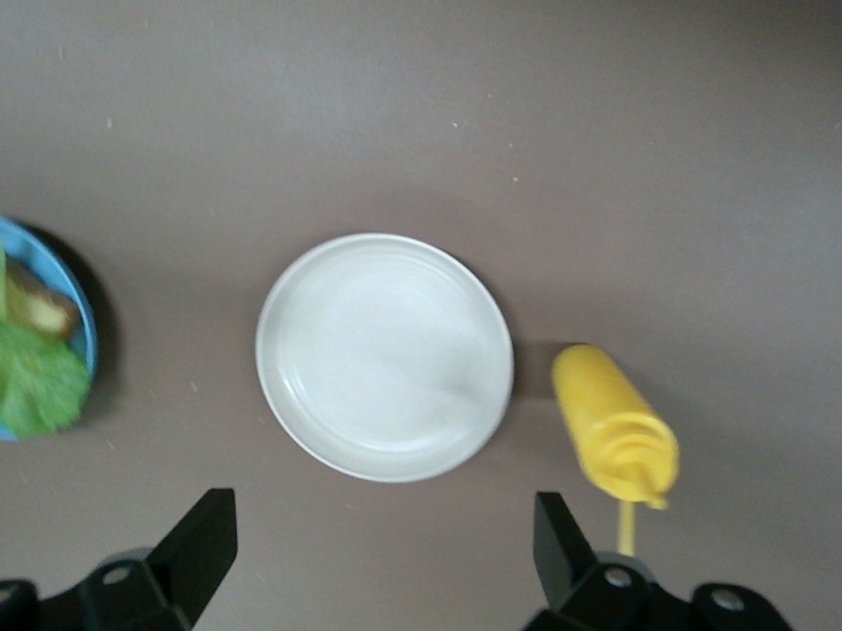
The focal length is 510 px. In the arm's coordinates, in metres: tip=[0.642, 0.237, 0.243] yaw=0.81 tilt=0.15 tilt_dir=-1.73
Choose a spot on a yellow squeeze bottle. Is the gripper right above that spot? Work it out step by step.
Yellow squeeze bottle: pixel (626, 447)
Spot straight below the gripper: (446, 332)
Gap right in the picture: about 0.101 m
Gap up in the picture: about -0.024 m
Picture right, in the arm's axes = (cos(yaw), sin(yaw)) = (cos(0.81), sin(0.81)) = (0.689, 0.724)
Picture up, in the arm's axes = (-sin(yaw), cos(yaw)) = (-0.724, 0.689)
Move = gap right * picture right + gap up * picture up = 0.101 * (0.689, 0.724) + (-0.024) * (-0.724, 0.689) = (0.087, 0.057) m
Target = tip + move = (0.642, 0.237) + (0.087, 0.057) = (0.729, 0.294) m
Length of the move = sqrt(0.087^2 + 0.057^2) = 0.104 m
Lined up (within 0.02 m)? 0.104 >= 0.02, so no
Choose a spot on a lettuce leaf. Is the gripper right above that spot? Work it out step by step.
Lettuce leaf: pixel (45, 381)
Spot straight below the gripper: (446, 332)
Gap right in the picture: about -0.337 m
Gap up in the picture: about -0.043 m
Picture right, in the arm's axes = (cos(yaw), sin(yaw)) = (cos(0.81), sin(0.81)) = (0.689, 0.724)
Picture up, in the arm's axes = (-sin(yaw), cos(yaw)) = (-0.724, 0.689)
Move = gap right * picture right + gap up * picture up = -0.337 * (0.689, 0.724) + (-0.043) * (-0.724, 0.689) = (-0.201, -0.274) m
Target = tip + move = (0.642, 0.237) + (-0.201, -0.274) = (0.441, -0.037) m
Length of the move = sqrt((-0.201)^2 + (-0.274)^2) = 0.340 m
Lined up (within 0.02 m)? 0.340 >= 0.02, so no
